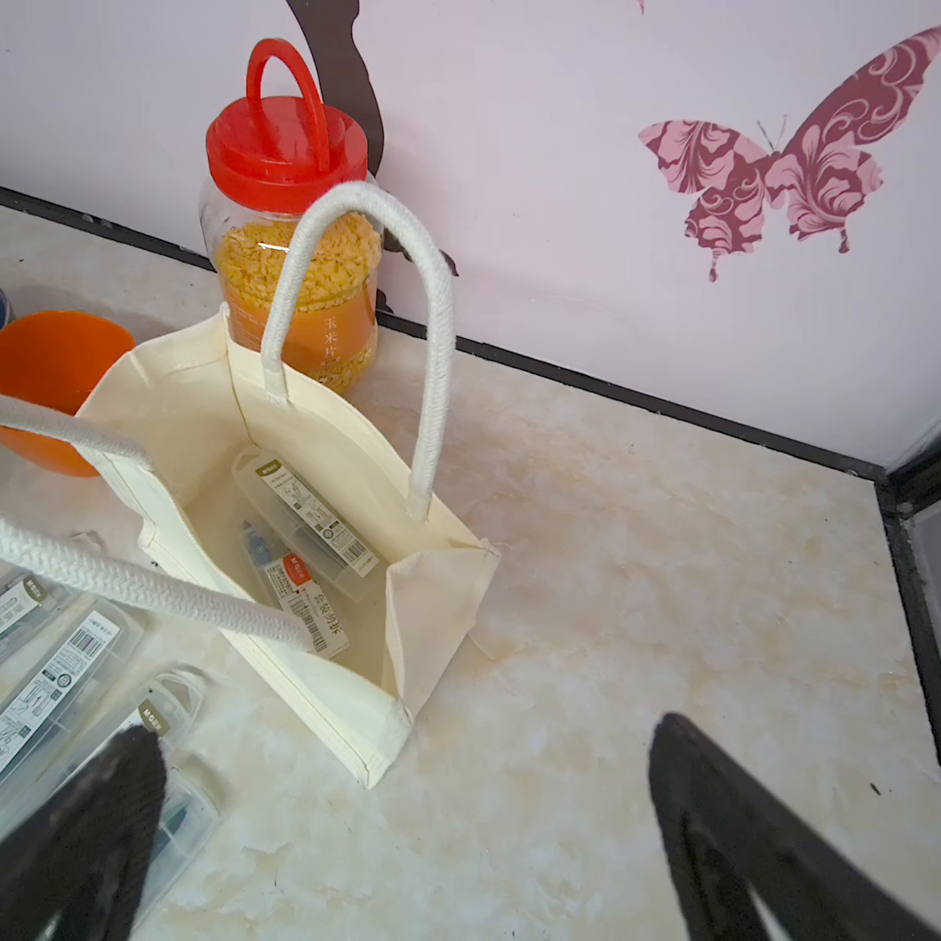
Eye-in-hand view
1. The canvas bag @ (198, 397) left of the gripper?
Yes.
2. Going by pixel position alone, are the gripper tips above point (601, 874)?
Yes.
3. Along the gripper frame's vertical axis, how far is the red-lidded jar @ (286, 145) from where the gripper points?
It's 102mm up.
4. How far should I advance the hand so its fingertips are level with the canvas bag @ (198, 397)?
Looks like 268mm.
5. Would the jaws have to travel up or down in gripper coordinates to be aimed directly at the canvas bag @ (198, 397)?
Shift down.
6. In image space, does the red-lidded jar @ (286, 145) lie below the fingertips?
No.
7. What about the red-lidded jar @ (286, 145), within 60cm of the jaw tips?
Yes.
